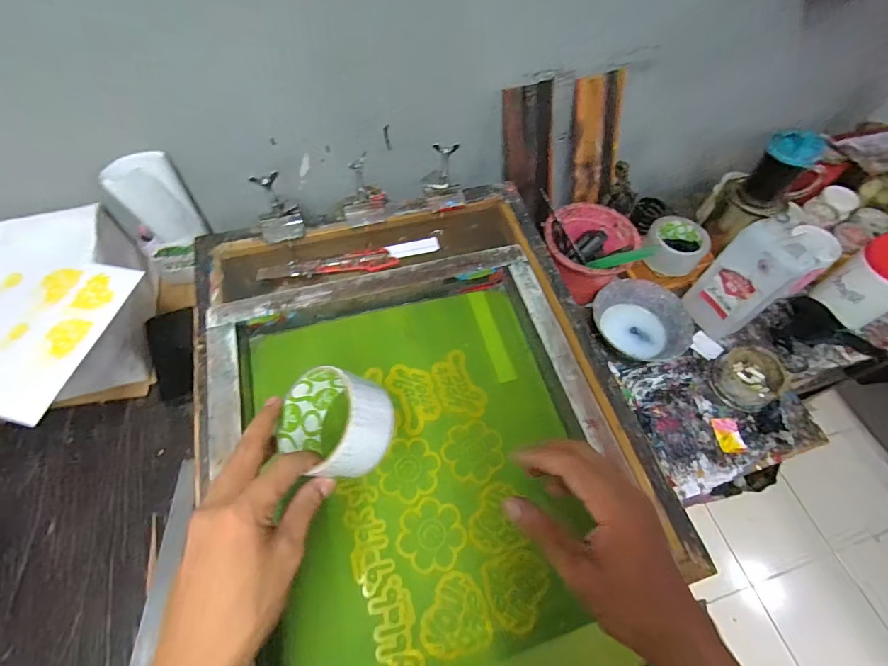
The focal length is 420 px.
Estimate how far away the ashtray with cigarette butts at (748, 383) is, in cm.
68.2
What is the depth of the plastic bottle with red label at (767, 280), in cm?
66.9
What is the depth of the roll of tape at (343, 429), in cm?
33.8
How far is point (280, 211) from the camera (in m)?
0.591
